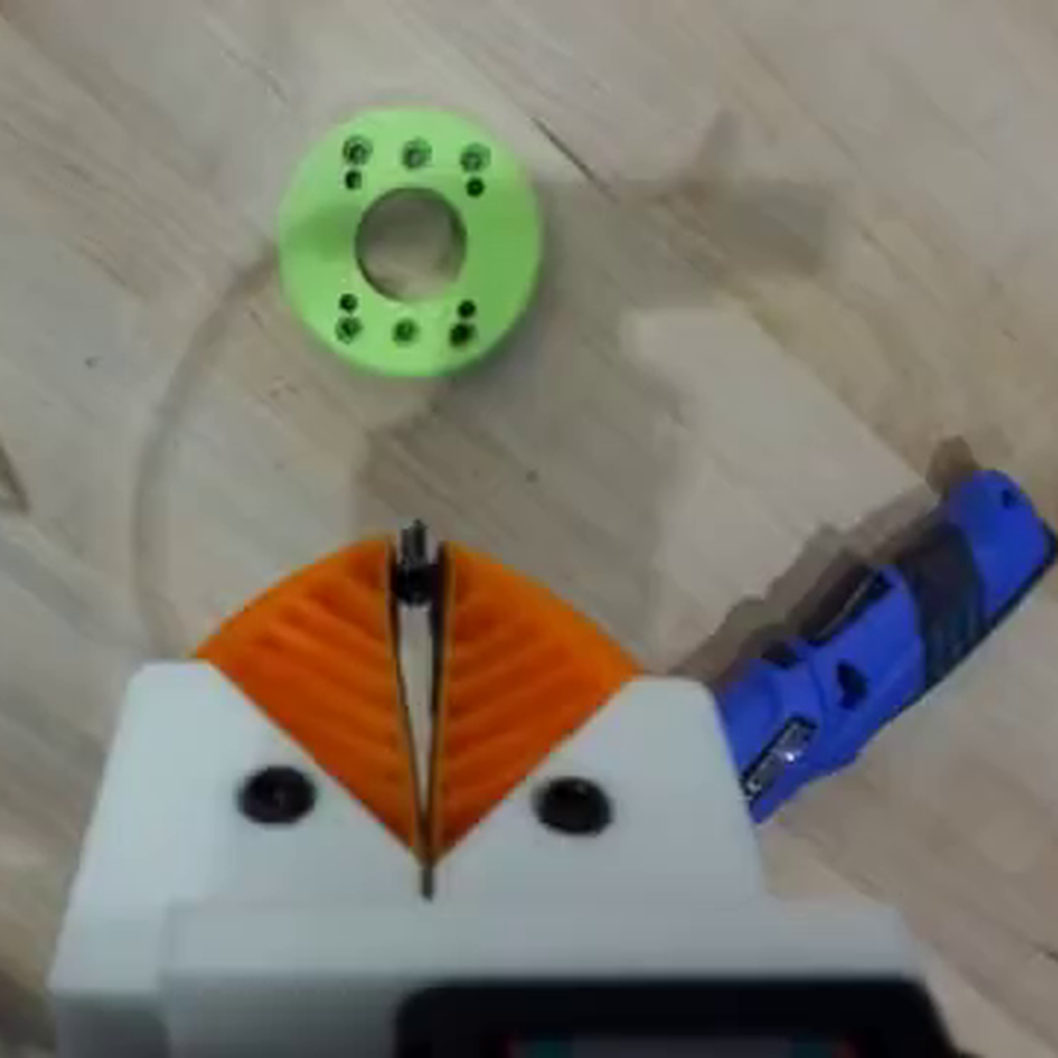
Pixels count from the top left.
the green disc at column 389, row 151 range from camera: 34.8 cm.
width of the green disc at column 389, row 151: 8.7 cm.
